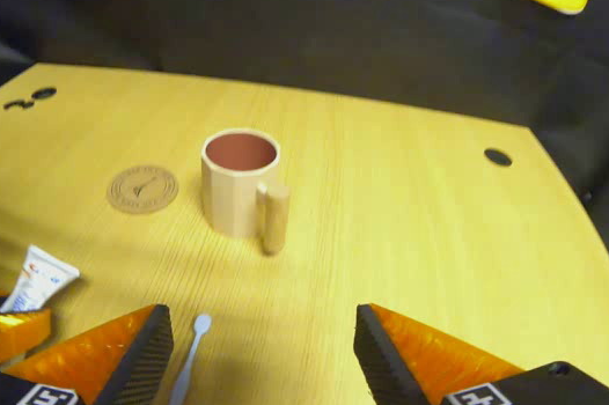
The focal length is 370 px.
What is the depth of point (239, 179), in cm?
33.9
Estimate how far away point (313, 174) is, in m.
0.480
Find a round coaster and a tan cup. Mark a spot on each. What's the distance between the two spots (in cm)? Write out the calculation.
Round coaster: pixel (145, 188), depth: about 44.5 cm
Tan cup: pixel (237, 153), depth: about 40.6 cm
Gap in the image plane: about 12.8 cm
Depth gap = 44.5 - 40.6 = 3.9 cm
Distance = sqrt(gap in the image plane^2 + depth gap^2) = sqrt(12.8^2 + 3.9^2) = 13.4 cm
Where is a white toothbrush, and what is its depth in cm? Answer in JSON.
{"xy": [200, 323], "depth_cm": 29.3}
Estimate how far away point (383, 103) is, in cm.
65.3
